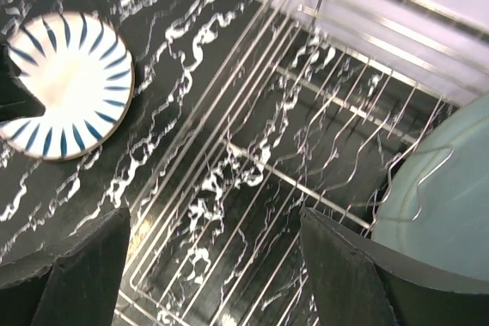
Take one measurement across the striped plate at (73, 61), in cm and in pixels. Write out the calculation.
Real size: about 20.1 cm
Edges: (57, 159), (78, 13)
Size in pixels = sqrt((78 - 57)^2 + (159 - 13)^2) = 148 px
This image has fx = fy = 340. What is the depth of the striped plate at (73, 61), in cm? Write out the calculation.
Depth = focal length * real size / size in pixels = 340 * 20.1 / 148 = 46.2 cm
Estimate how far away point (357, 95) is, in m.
0.408
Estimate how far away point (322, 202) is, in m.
0.391
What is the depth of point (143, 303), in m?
0.392
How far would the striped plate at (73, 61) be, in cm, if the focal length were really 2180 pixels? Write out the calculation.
Depth = focal length * real size / size in pixels = 2180 * 20.1 / 148 = 296.1 cm
